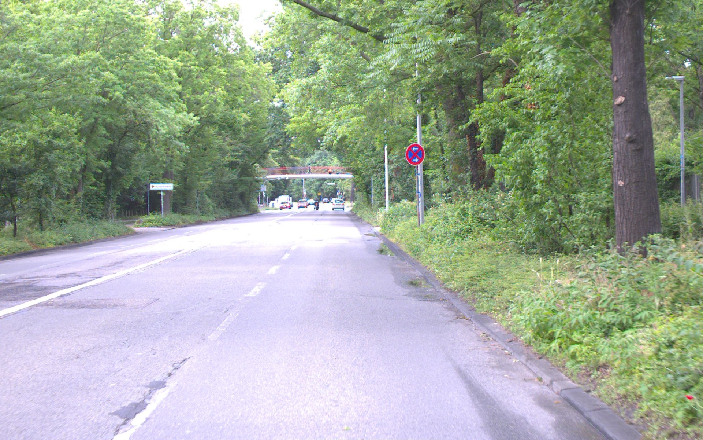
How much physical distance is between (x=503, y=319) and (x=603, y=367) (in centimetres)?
504

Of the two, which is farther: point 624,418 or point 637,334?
point 637,334

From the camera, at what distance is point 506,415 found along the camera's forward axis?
8.77 m

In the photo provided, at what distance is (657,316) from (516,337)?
3099 mm

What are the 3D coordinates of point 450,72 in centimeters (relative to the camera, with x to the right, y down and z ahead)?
(227, -316, 2796)

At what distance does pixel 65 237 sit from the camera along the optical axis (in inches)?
1863

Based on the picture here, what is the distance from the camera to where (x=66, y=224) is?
166 ft

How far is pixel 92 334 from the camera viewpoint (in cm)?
1399

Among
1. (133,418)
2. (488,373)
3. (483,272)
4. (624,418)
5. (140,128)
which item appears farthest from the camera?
(140,128)

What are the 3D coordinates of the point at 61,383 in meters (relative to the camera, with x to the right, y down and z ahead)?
(-2.37, 1.37, 10.33)

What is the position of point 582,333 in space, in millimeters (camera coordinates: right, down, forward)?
(1875, 943, 10093)

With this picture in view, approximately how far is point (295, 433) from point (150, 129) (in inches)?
2169

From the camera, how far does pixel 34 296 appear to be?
1960 cm

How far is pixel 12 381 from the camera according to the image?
10450 millimetres

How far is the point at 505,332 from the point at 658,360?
4.57 metres

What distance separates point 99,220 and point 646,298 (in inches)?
1995

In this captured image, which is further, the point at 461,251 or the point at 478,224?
the point at 478,224

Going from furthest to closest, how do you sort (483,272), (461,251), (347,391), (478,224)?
(478,224), (461,251), (483,272), (347,391)

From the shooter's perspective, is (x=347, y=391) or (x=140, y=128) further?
(x=140, y=128)

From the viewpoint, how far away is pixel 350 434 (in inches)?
315

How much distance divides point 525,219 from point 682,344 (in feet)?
42.5

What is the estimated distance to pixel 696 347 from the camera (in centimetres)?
806

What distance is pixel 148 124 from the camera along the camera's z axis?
62268mm
